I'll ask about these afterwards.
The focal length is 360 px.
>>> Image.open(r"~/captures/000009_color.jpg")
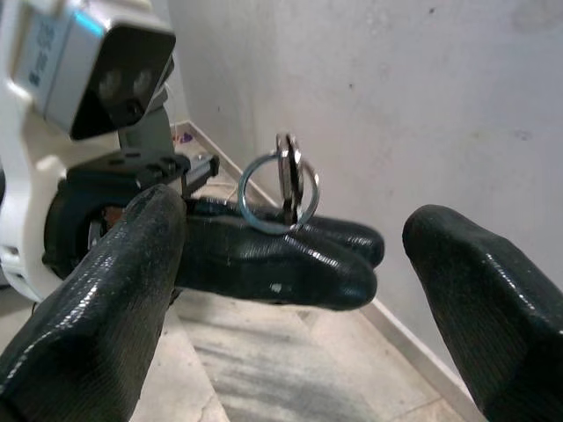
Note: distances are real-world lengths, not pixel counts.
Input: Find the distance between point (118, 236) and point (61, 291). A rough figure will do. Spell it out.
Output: fifteen millimetres
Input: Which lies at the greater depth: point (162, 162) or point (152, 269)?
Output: point (162, 162)
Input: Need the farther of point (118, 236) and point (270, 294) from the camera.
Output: point (270, 294)
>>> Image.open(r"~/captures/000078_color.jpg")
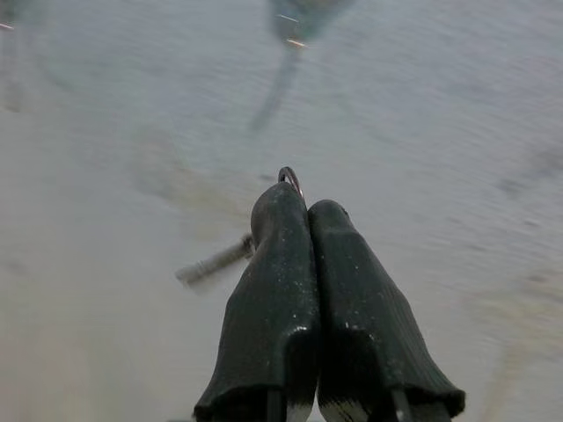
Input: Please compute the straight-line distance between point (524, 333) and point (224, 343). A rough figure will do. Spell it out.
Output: two hundred eighteen millimetres
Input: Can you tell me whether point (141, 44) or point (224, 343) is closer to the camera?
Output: point (224, 343)
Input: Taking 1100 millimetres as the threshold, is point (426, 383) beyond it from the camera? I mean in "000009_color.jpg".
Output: nope
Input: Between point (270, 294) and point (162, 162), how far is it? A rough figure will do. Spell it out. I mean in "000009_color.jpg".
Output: sixty-five millimetres
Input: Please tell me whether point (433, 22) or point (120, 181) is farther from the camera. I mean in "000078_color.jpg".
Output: point (120, 181)
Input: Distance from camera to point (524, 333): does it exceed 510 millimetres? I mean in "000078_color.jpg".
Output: nope
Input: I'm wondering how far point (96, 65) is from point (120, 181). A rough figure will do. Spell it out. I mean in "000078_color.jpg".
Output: eighty-seven millimetres
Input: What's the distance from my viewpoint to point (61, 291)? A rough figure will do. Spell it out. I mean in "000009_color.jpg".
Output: sixty-one millimetres
